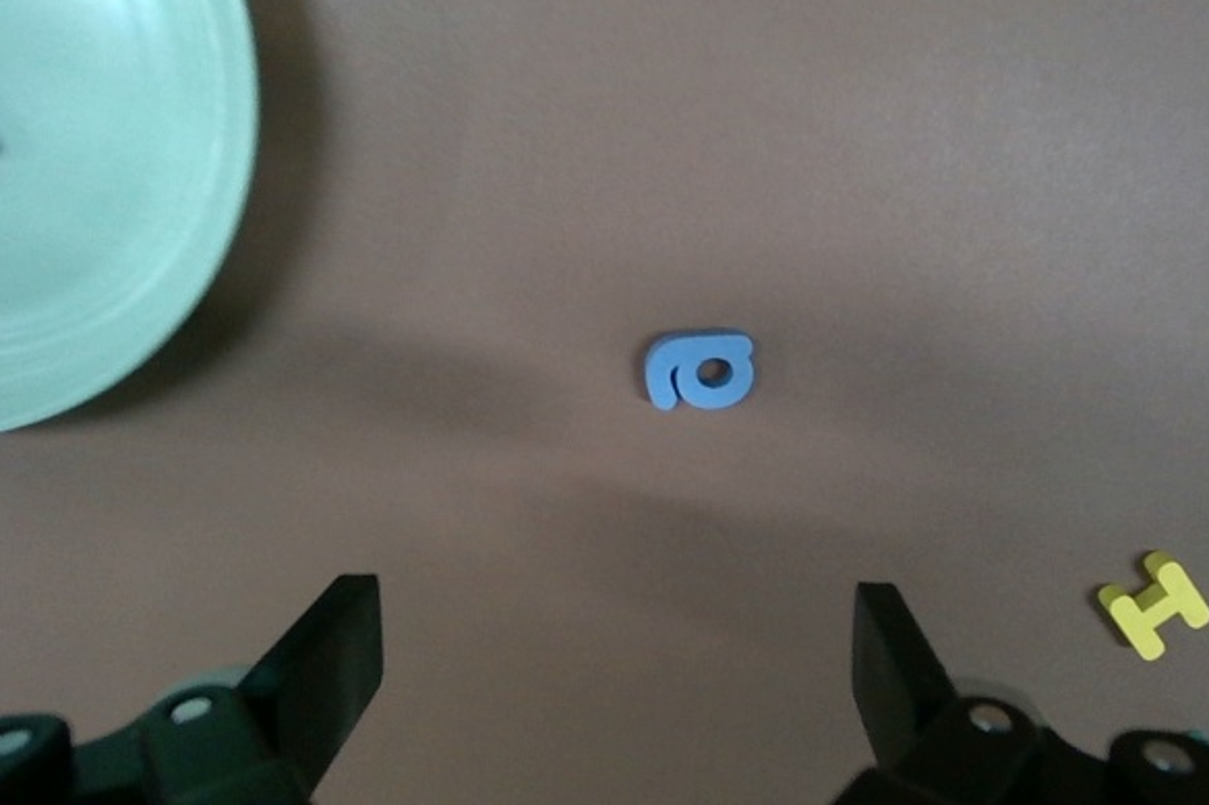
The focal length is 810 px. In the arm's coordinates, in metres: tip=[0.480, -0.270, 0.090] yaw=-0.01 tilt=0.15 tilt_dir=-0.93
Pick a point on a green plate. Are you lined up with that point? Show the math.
Green plate: at (127, 34)
Spot straight below the gripper: (609, 448)
Gap right in the picture ≈ -0.126 m
Gap up in the picture ≈ 0.128 m
Picture right, in the arm's axes = (cos(yaw), sin(yaw)) = (cos(-0.01), sin(-0.01)) = (1.000, -0.010)
Picture up, in the arm's axes = (-sin(yaw), cos(yaw)) = (0.010, 1.000)
Move = gap right × picture right + gap up × picture up = -0.126 × (1.000, -0.010) + 0.128 × (0.010, 1.000) = (-0.125, 0.129) m
Target = tip + move = (0.480, -0.270) + (-0.125, 0.129) = (0.355, -0.141) m
Distance to move = √((-0.125)² + 0.129²) = 0.180 m
Lined up (within 0.02 m)? 0.180 ≥ 0.02, so no
